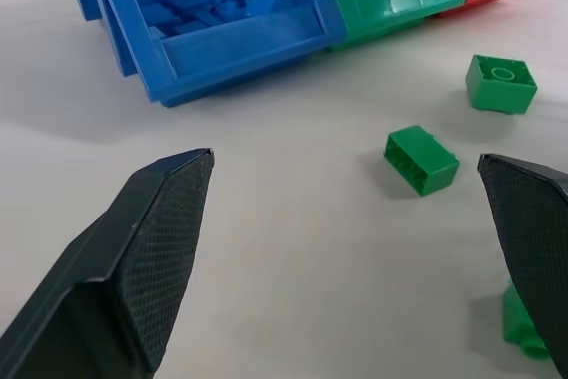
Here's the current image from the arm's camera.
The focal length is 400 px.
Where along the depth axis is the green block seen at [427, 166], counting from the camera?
approx. 7 in
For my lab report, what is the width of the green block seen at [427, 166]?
approx. 1 in
